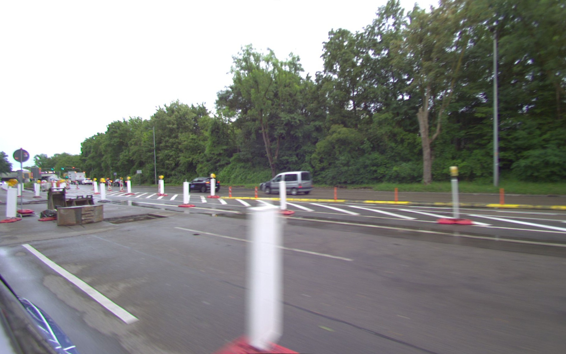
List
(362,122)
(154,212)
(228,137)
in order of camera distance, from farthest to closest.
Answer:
(228,137), (362,122), (154,212)

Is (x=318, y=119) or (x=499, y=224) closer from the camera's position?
(x=499, y=224)

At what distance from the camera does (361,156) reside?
2921 cm

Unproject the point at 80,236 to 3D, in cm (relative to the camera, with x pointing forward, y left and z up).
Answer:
(811, 547, -162)

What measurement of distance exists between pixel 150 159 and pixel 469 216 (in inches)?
2182

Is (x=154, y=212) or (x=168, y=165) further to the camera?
(x=168, y=165)

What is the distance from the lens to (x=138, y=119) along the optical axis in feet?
237

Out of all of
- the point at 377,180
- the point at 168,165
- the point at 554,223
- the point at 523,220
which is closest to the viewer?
the point at 554,223

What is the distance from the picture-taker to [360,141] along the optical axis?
28.8 metres

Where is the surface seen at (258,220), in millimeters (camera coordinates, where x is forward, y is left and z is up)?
(10117, 673, -1481)

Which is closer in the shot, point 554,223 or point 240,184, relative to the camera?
point 554,223

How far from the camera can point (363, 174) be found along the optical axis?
25.5 m

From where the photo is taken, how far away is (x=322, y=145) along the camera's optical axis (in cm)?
2858

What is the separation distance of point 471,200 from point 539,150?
7938 mm

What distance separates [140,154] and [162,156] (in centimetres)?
1288

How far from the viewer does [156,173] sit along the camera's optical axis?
53.1 metres

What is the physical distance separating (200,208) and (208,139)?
38.3m

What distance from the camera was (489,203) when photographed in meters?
13.4

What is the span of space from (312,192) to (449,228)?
41.6 feet

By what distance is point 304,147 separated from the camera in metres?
30.6

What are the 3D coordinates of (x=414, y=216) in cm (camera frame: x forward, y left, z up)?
(975, -451, -129)

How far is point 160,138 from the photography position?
51350mm

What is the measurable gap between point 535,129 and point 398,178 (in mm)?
8927
